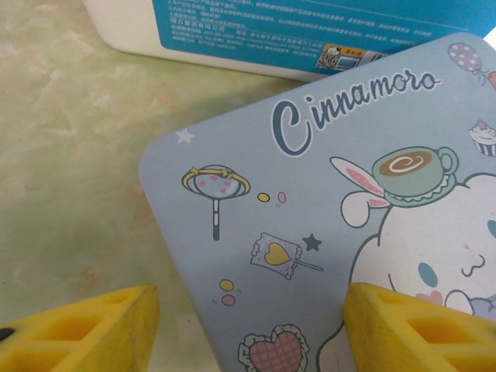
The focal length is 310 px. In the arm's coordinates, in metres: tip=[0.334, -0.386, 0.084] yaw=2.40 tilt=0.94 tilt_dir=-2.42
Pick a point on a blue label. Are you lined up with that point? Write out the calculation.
Blue label: at (322, 36)
Where the gripper would land, going straight down: (250, 281)
Gap right in the image ≈ 0.043 m
Gap up in the image ≈ 0.140 m
Image right, in the arm's axes = (cos(yaw), sin(yaw)) = (cos(2.40), sin(2.40)) = (-0.737, 0.675)
Image up, in the arm's axes = (-sin(yaw), cos(yaw)) = (-0.675, -0.737)
Move = gap right * image right + gap up * image up = 0.043 * (-0.737, 0.675) + 0.140 * (-0.675, -0.737) = (-0.126, -0.074) m
Goal = tip + move = (0.334, -0.386) + (-0.126, -0.074) = (0.208, -0.460) m
Distance to move = sqrt((-0.126)^2 + (-0.074)^2) = 0.146 m
Lined up (within 0.02 m)? 0.146 >= 0.02, so no
